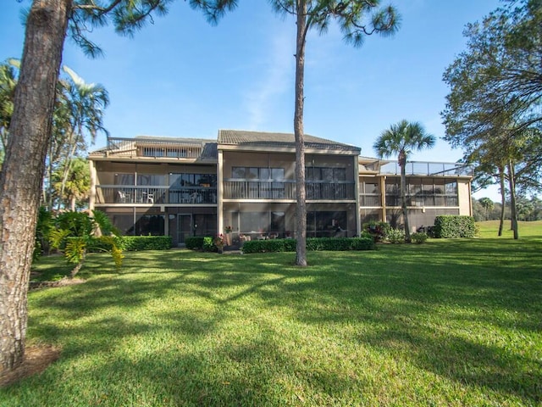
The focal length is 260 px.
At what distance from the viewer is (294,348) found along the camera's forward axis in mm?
3184

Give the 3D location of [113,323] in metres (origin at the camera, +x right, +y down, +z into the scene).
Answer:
(-2.41, 1.84, 4.06)

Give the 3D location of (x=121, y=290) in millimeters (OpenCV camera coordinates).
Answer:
(-3370, 1957, 5961)

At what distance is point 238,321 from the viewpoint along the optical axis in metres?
4.07

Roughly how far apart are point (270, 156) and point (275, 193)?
2.44 m

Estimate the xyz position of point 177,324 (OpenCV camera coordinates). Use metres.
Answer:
(-1.41, 1.82, 3.98)

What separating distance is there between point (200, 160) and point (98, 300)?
14.0 metres

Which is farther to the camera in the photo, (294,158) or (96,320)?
(294,158)

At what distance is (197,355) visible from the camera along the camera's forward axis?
3.03 m

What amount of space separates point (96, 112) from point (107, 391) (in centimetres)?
1738

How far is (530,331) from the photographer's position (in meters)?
3.63

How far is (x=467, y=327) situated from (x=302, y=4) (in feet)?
31.8

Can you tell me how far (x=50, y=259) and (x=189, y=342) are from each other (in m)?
11.1

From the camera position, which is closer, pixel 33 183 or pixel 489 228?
pixel 33 183

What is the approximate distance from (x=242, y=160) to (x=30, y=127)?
13774mm

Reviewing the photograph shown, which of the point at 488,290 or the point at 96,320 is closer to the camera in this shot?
the point at 96,320

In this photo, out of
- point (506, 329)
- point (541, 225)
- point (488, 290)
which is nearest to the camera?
point (506, 329)

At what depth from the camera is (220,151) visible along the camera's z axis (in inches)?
602

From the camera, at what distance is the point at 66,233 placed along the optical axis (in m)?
6.62

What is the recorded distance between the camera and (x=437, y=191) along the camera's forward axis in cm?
2434

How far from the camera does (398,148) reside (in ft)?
60.5

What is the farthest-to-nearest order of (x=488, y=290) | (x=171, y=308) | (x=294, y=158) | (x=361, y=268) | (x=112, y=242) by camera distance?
(x=294, y=158) > (x=361, y=268) > (x=112, y=242) > (x=488, y=290) > (x=171, y=308)

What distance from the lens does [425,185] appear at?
2425 centimetres
